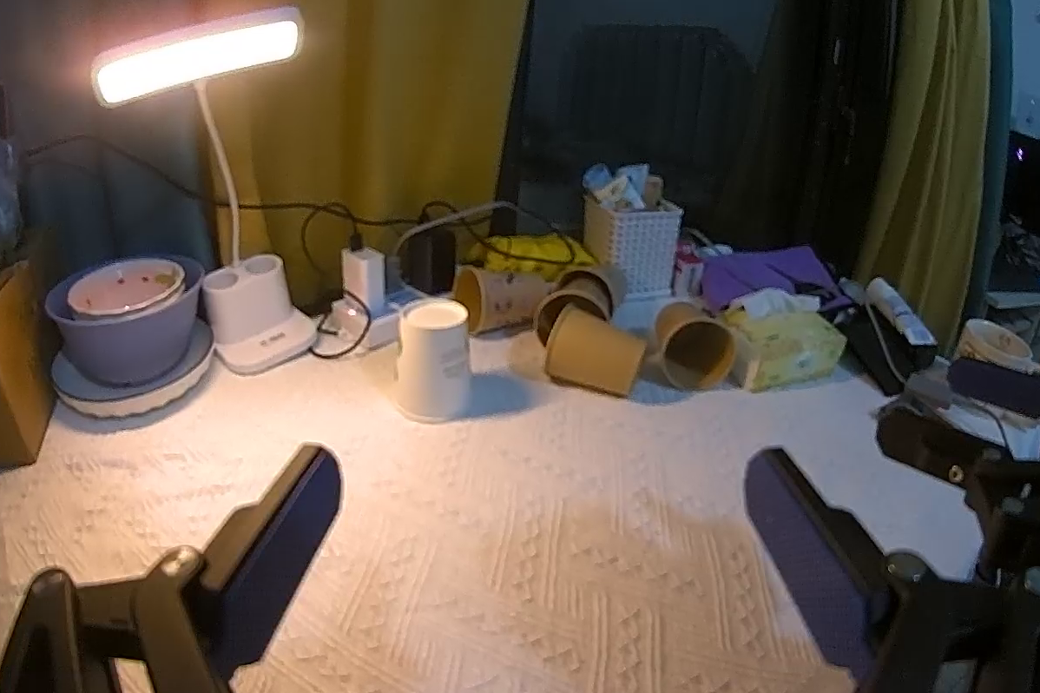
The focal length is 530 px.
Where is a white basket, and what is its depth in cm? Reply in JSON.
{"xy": [631, 240], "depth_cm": 62.5}
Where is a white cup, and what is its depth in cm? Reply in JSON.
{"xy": [434, 341], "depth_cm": 39.9}
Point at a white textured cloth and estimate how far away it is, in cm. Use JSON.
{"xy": [540, 639], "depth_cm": 24.8}
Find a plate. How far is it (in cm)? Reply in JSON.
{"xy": [87, 397], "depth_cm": 32.5}
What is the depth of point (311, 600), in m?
0.248
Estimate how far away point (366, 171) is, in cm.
52.0
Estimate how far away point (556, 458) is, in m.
0.391
